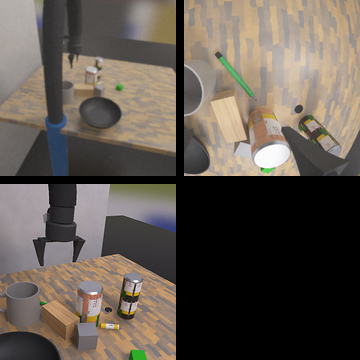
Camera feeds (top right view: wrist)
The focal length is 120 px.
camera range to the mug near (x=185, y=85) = 20.9 centimetres
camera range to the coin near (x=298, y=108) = 29.6 centimetres
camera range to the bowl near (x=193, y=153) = 25.7 centimetres
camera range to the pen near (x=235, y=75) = 22.7 centimetres
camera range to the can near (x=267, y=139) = 16.6 centimetres
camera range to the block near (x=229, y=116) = 20.8 centimetres
